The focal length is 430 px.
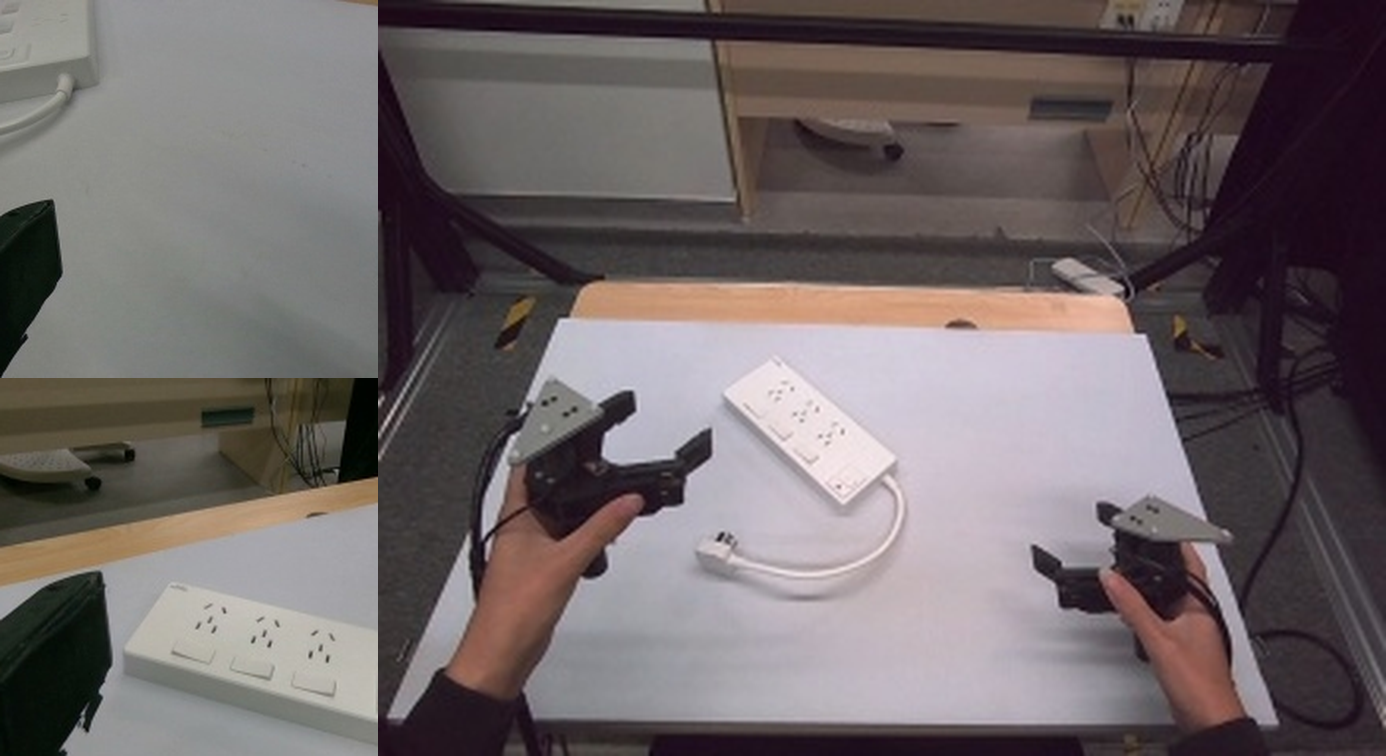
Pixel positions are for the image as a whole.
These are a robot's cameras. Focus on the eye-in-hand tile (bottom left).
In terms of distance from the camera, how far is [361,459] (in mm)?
1475

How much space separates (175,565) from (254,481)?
5.399 ft

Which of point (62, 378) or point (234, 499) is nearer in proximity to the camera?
point (62, 378)

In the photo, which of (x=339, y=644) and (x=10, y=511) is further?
(x=10, y=511)

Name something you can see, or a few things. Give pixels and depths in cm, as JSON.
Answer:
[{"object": "strip", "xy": [278, 660], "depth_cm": 30.6}]

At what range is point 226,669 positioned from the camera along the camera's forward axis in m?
0.30

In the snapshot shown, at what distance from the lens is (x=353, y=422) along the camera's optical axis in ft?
4.79

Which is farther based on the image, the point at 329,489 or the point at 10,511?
the point at 10,511

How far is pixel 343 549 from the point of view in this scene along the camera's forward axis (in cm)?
46.0

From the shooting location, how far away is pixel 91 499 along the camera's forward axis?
1.84 metres

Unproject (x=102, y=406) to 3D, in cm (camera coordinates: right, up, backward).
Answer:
(-26.8, 50.7, -140.9)

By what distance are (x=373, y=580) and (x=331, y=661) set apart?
5.94 inches

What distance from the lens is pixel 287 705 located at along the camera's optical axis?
28.5 centimetres

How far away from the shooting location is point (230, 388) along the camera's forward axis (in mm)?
1512

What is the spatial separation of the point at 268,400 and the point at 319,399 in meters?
0.23

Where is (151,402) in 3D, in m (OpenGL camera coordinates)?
(-0.118, 0.544, -1.450)

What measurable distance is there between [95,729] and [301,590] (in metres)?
0.22

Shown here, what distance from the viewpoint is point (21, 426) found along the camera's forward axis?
136.5 centimetres
